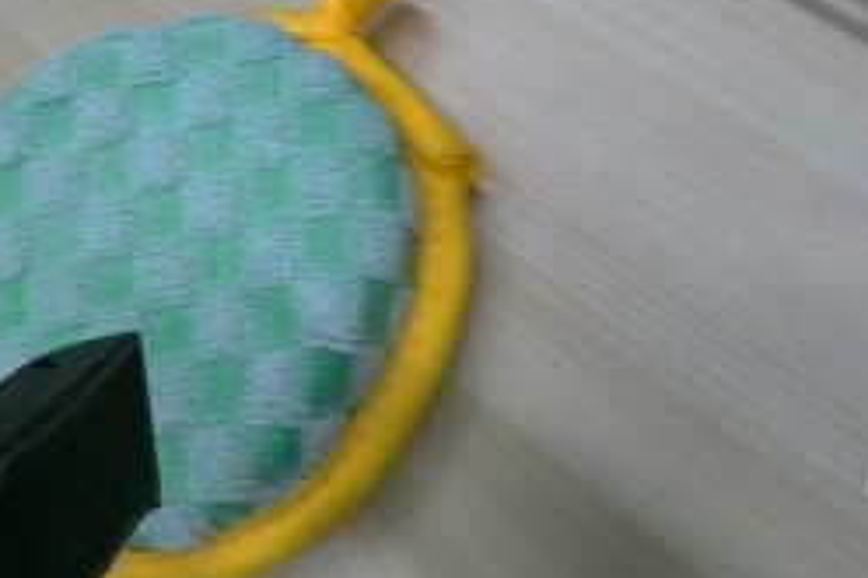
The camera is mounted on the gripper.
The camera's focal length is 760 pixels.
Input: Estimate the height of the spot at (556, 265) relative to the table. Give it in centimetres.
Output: ~0.0 cm.
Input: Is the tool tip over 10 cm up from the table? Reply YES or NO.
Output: NO.
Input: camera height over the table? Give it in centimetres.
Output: ~15.5 cm.
